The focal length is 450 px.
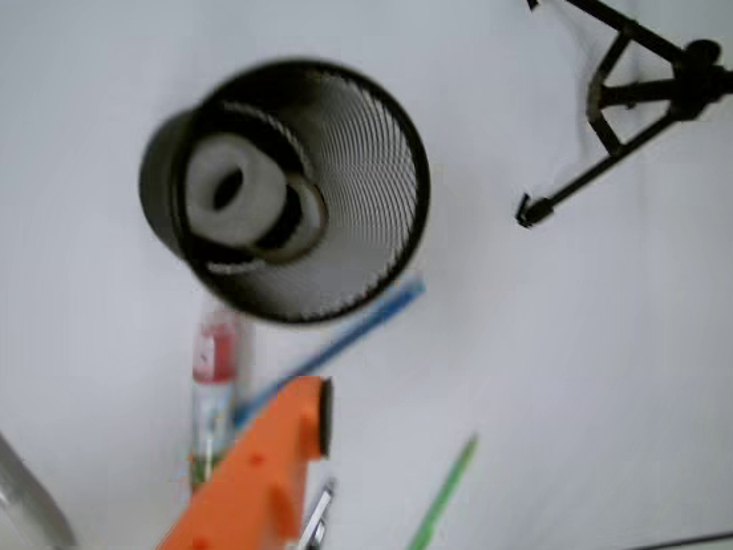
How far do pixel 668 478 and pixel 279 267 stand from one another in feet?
1.95

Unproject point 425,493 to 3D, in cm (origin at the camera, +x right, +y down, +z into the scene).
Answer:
(4.9, 18.0, 37.2)

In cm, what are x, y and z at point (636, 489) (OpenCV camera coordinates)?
(36.2, 28.7, 59.6)

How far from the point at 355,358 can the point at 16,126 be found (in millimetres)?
210

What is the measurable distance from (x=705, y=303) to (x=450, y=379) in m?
0.30

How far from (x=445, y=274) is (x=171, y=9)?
0.736 feet

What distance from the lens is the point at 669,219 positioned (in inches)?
17.41

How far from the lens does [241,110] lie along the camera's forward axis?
21.5cm

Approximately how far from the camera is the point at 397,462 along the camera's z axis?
34.6cm

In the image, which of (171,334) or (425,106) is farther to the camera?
(425,106)

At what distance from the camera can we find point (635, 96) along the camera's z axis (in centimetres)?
31.4

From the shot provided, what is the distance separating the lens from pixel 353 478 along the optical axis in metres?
0.32

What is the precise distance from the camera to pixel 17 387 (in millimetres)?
204

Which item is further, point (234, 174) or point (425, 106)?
point (425, 106)

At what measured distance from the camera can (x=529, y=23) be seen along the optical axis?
324 millimetres

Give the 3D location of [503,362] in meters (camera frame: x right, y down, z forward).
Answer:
(0.119, 0.076, 0.390)

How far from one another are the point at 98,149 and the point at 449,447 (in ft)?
1.06

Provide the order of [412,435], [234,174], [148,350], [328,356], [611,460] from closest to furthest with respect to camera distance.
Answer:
[234,174] → [148,350] → [328,356] → [412,435] → [611,460]

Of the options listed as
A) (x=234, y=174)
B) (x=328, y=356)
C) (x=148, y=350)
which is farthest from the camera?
(x=328, y=356)

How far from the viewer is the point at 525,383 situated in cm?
41.3

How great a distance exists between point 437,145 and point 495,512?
1.148 feet

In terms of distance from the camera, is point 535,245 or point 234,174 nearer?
point 234,174

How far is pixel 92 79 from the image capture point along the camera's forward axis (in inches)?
7.69
